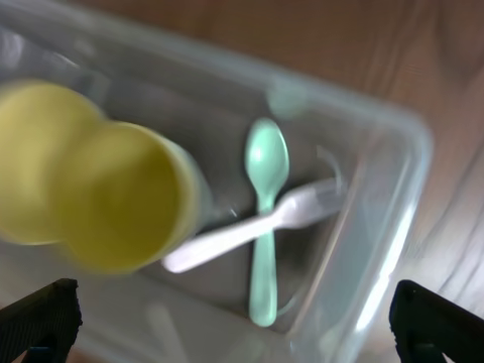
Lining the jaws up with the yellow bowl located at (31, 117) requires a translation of sixteen centimetres to the left and zero centimetres up.
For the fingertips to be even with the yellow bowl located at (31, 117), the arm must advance nineteen centimetres.
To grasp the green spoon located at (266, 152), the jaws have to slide right.
